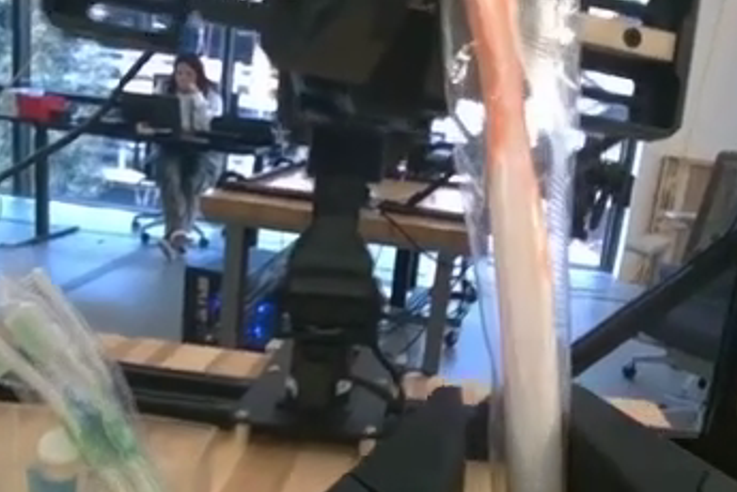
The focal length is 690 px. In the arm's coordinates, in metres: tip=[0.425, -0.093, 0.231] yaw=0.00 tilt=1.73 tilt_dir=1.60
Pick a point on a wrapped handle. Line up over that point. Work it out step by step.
Wrapped handle: at (524, 317)
Spot straight below the gripper: (513, 403)
Gap right in the picture ≈ -0.002 m
Gap up in the picture ≈ -0.010 m (as if seen from straight overhead; perspective puts the point's pixel above the landing spot)
Picture right, in the arm's axes = (cos(yaw), sin(yaw)) = (cos(0.00), sin(0.00)) = (1.000, 0.000)
Picture up, in the arm's axes = (-sin(yaw), cos(yaw)) = (0.000, 1.000)
Move = gap right · picture right + gap up · picture up = -0.002 · (1.000, 0.000) + (-0.010) · (0.000, 1.000) = (-0.002, -0.010) m
New position = tip + move = (0.425, -0.093) + (-0.002, -0.010) = (0.423, -0.103) m
Length of the move = √((-0.002)² + (-0.010)²) = 0.010 m
Lined up already (within 0.02 m)? 0.010 < 0.02, so yes
